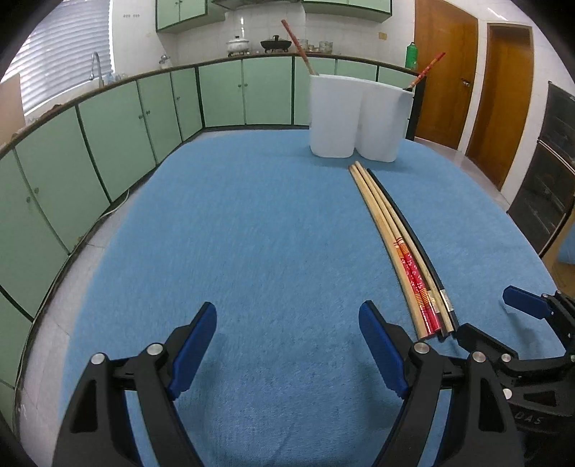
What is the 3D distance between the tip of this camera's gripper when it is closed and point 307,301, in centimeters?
2.6

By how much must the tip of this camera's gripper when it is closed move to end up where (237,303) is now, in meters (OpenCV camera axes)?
(-0.035, 0.007, 0.019)

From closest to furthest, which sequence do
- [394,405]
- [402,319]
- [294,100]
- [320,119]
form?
[394,405], [402,319], [320,119], [294,100]

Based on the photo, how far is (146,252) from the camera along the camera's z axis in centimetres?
18.0

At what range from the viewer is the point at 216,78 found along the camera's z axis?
153.3cm

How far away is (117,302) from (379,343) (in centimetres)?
19.2

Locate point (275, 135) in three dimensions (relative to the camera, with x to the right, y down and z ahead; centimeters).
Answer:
(-2.1, -20.1, 37.4)

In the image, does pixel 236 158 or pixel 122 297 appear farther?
pixel 236 158

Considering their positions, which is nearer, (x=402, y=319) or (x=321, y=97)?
(x=402, y=319)

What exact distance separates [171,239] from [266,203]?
0.344ft

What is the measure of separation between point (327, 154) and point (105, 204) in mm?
1311

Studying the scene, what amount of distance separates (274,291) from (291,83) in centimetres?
197.6

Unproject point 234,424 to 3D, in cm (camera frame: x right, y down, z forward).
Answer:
(-3.0, 10.2, 9.2)

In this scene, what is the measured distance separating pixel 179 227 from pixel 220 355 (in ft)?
0.45

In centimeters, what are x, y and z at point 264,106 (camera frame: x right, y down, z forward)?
(-20.5, -126.1, 172.4)

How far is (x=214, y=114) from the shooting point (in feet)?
5.93

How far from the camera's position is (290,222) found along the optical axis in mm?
208

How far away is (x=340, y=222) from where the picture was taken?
0.686 feet

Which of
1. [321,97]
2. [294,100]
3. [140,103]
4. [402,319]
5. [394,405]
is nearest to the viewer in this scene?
[394,405]

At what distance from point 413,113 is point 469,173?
800 mm

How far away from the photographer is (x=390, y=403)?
9.8 cm

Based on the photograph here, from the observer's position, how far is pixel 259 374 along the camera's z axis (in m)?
0.12

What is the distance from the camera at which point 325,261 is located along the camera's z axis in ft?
0.58

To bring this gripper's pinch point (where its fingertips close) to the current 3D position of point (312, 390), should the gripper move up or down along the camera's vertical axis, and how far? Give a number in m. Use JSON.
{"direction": "down", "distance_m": 0.051}

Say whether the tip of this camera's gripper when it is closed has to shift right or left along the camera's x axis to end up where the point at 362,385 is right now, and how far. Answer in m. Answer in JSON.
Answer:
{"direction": "right", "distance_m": 0.046}

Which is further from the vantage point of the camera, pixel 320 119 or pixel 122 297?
pixel 320 119

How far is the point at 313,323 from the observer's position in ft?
0.46
